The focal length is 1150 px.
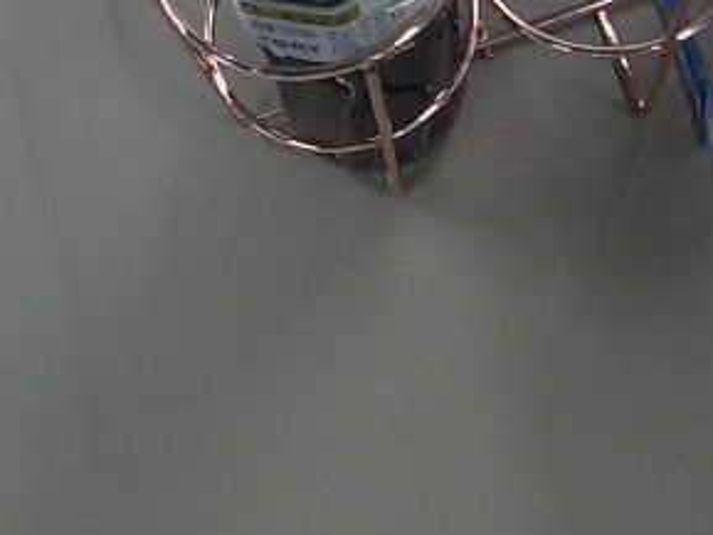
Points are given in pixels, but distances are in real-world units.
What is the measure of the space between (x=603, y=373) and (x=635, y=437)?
0.023 m

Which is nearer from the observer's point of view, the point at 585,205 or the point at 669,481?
the point at 669,481

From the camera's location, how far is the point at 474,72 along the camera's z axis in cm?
40.8

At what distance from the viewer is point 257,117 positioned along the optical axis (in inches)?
16.33

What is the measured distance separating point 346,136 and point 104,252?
4.06 inches

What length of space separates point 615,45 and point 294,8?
14.0cm

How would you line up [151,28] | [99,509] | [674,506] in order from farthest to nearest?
[151,28] → [99,509] → [674,506]

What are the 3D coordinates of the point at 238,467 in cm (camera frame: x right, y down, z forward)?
(-4.0, 6.8, 38.8)

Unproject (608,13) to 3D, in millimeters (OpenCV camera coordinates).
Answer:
(88, -89, 406)

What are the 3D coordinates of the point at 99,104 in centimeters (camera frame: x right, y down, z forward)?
(-9.6, -6.1, 42.6)

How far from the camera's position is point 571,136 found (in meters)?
0.398

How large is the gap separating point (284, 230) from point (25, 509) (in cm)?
13.3

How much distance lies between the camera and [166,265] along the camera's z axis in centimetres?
40.8

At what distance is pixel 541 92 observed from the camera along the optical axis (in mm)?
403

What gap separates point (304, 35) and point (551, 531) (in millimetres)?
179

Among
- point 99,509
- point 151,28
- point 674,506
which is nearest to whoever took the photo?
point 674,506

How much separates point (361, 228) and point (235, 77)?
7.5 cm

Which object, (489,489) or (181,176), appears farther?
(181,176)

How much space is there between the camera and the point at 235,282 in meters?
0.403

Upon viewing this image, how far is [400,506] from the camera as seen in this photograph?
37.8cm

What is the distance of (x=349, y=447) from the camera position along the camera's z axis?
1.261 feet

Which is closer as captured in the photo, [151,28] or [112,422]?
[112,422]

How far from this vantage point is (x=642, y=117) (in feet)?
1.299
